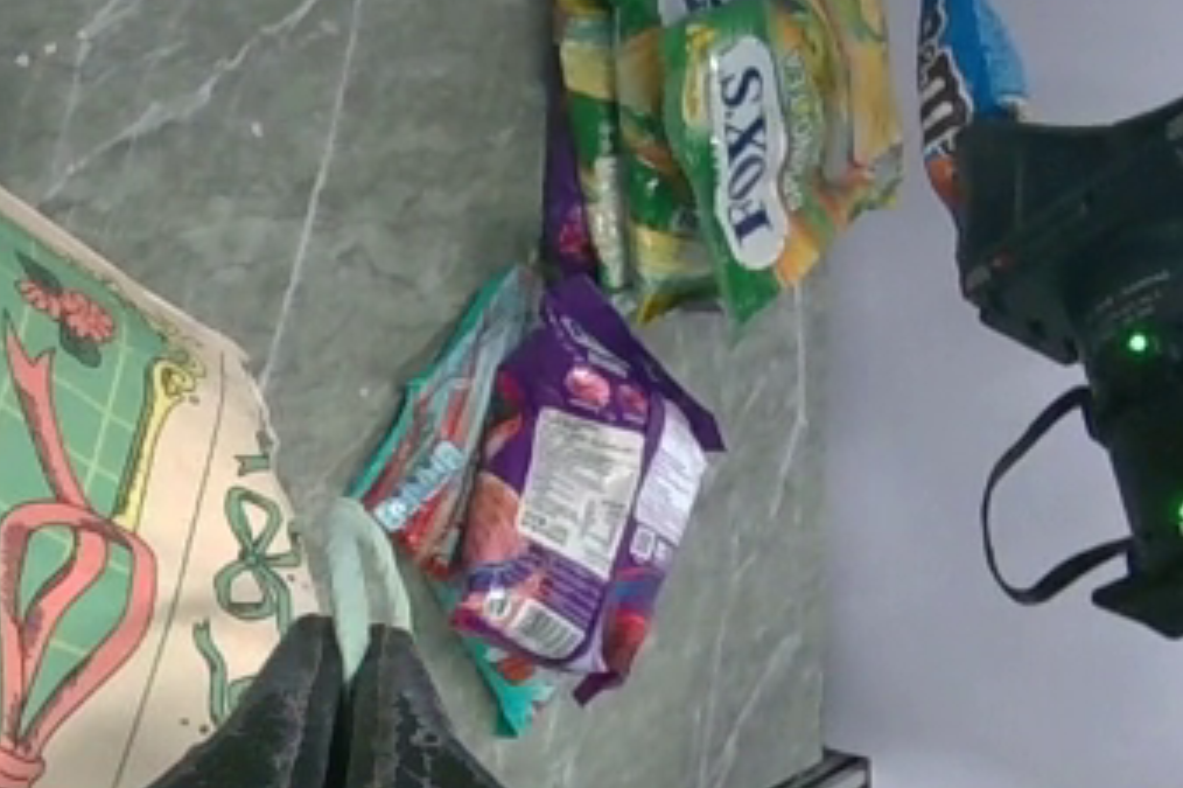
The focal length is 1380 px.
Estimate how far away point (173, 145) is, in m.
0.462
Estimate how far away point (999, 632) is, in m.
0.816
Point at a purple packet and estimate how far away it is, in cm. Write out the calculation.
Location: (596, 443)
Edges: (512, 652), (637, 344)
Size in pixels = √((637 - 512)² + (652 - 344)²) = 332 px
Actual size ≈ 13.7 cm
Depth = focal length · actual size / size in pixels = 1380 · 13.7 / 332 = 56.9 cm
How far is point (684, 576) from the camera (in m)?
0.713
